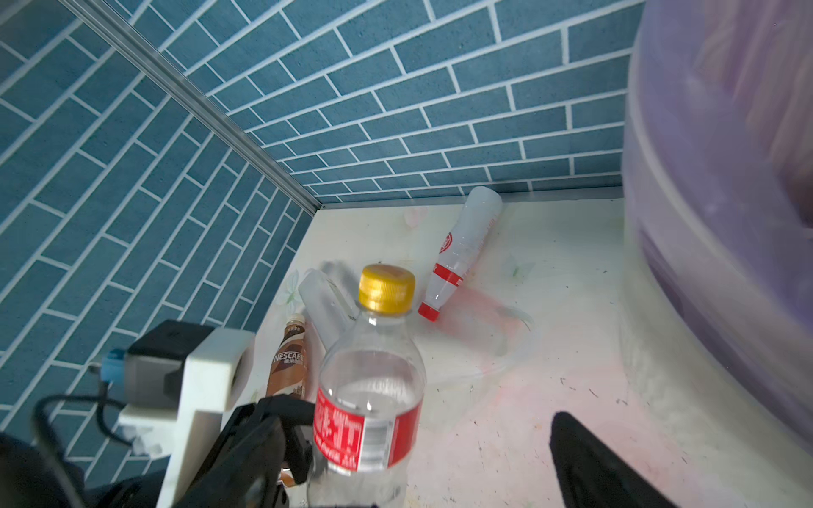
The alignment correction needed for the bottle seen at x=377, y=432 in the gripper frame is 1.8 cm left and 5.1 cm down.
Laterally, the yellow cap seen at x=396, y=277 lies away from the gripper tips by 0.9 cm left.
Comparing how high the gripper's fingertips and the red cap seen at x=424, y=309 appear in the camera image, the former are lower.
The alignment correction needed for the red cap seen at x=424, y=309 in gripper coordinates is 1.9 cm right and 16.3 cm down.
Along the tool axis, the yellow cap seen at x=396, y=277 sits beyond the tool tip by 7.6 cm.
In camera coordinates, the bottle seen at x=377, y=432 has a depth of 14.7 cm.
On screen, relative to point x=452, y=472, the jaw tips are higher.
